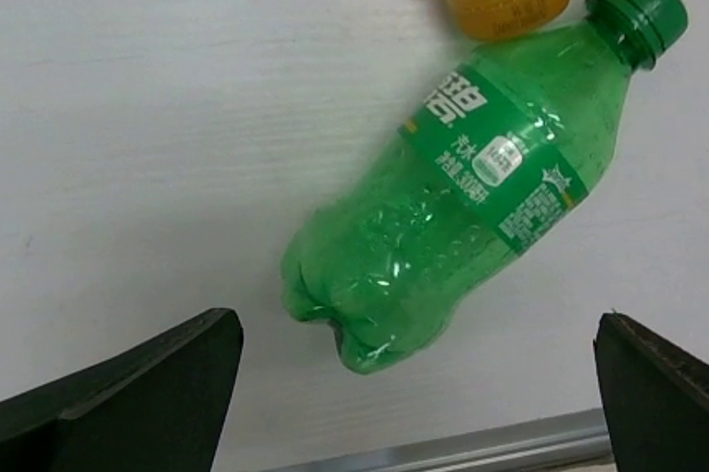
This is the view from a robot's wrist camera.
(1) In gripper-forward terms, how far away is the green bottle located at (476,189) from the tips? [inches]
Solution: 2.3 in
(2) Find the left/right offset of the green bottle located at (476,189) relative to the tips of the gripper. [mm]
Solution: right 16 mm
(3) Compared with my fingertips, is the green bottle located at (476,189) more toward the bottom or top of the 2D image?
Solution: top
